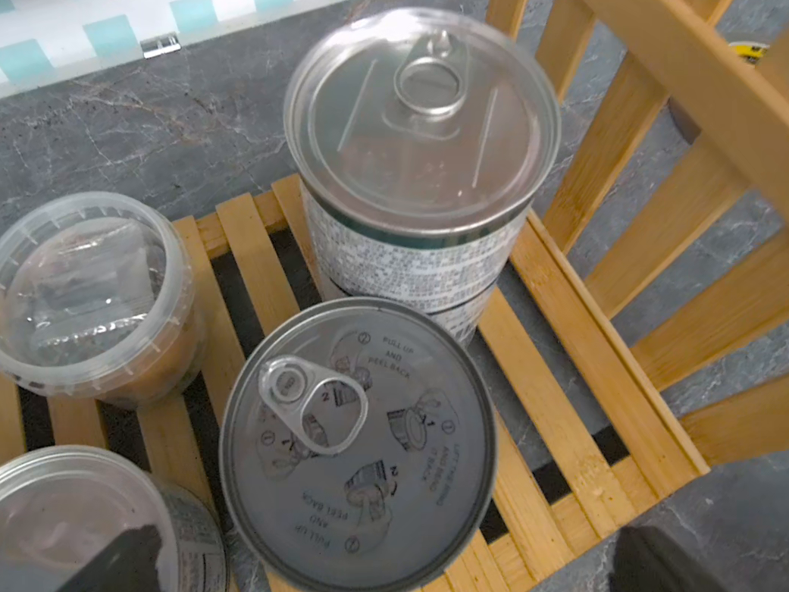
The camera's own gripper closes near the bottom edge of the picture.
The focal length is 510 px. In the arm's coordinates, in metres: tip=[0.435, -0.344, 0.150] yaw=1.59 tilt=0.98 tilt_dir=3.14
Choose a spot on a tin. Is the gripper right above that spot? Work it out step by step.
Tin: at (360, 440)
Spot straight below the gripper: (377, 564)
Error right in the image ≈ -0.005 m
Error up in the image ≈ 0.028 m
Image right, in the arm's axes = (cos(yaw), sin(yaw)) = (cos(1.59), sin(1.59)) = (-0.019, 1.000)
Image up, in the arm's axes = (-sin(yaw), cos(yaw)) = (-1.000, -0.019)
Move = error right × image right + error up × image up = -0.005 × (-0.019, 1.000) + 0.028 × (-1.000, -0.019) = (-0.028, -0.006) m
Target = tip + move = (0.435, -0.344) + (-0.028, -0.006) = (0.407, -0.350) m
Length of the move = √((-0.028)² + (-0.006)²) = 0.029 m
Lined up (within 0.02 m)? 0.029 ≥ 0.02, so no
